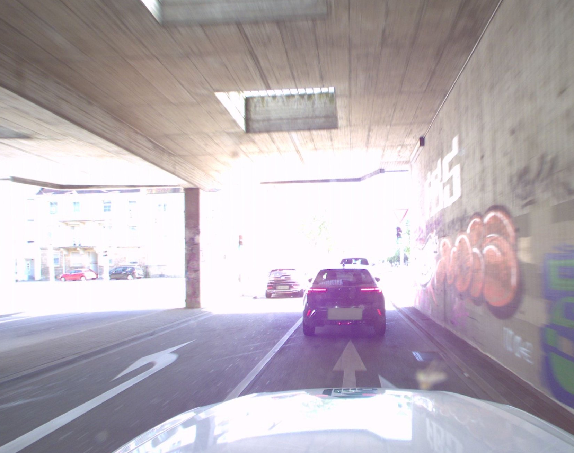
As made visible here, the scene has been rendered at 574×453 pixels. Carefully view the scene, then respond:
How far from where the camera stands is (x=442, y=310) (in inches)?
274

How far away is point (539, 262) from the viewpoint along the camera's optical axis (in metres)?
3.19

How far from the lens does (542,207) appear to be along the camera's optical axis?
319 cm

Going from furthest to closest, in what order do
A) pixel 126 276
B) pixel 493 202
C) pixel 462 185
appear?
pixel 126 276, pixel 462 185, pixel 493 202

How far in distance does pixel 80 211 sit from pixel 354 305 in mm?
51760

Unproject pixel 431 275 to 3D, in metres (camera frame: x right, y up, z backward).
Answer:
(3.69, -1.22, -7.93)

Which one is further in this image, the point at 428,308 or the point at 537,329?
the point at 428,308

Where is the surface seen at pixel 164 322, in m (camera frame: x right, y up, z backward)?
(-2.96, -2.42, -8.86)

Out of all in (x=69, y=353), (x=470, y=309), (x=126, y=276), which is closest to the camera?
(x=470, y=309)

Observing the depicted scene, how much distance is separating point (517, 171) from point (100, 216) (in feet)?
173

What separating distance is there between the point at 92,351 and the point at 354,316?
4.60 meters

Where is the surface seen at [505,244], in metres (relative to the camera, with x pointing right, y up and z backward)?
(2.91, -0.23, -4.03)

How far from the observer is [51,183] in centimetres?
1522

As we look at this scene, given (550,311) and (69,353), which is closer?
(550,311)

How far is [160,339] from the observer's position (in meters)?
7.36

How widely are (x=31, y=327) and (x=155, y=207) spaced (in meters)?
40.0

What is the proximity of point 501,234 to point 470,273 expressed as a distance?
1.41 m

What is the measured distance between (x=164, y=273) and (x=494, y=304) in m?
46.7

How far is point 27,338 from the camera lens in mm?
8125

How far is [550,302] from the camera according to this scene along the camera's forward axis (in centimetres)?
295

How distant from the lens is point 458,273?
584 cm

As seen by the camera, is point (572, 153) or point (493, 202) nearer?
point (572, 153)

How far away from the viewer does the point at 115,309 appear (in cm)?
1352
